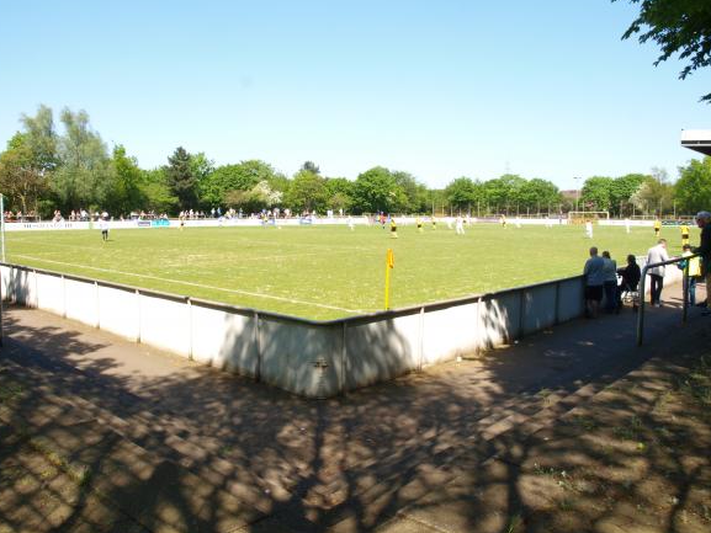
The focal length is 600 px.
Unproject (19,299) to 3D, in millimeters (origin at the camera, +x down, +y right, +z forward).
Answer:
(862, -8707, 15425)

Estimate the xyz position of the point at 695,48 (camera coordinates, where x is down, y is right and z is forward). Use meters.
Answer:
(-3.13, 4.88, 8.64)

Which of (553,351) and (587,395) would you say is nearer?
(587,395)

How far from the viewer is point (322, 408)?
770cm

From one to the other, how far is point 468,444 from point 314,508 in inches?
61.2

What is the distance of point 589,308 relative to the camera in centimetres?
1423

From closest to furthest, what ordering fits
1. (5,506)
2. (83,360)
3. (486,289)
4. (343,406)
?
1. (5,506)
2. (343,406)
3. (83,360)
4. (486,289)

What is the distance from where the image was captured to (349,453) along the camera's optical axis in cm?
629

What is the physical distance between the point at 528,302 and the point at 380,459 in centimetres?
687

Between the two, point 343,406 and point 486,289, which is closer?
point 343,406

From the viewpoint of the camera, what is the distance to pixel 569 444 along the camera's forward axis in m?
5.07

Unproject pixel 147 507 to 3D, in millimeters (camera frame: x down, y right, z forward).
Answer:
(1778, -1533, 4386)

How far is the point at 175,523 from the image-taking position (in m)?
4.18

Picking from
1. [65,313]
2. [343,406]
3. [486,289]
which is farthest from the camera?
[486,289]

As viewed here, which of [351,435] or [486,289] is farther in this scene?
[486,289]

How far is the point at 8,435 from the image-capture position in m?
5.74

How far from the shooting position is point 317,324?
7.79 m

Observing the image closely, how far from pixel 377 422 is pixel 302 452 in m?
1.20

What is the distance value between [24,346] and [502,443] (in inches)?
356

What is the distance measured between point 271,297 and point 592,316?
26.1 feet

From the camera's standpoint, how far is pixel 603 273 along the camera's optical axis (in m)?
14.2

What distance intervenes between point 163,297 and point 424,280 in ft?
34.2

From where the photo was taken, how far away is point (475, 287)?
17867 mm
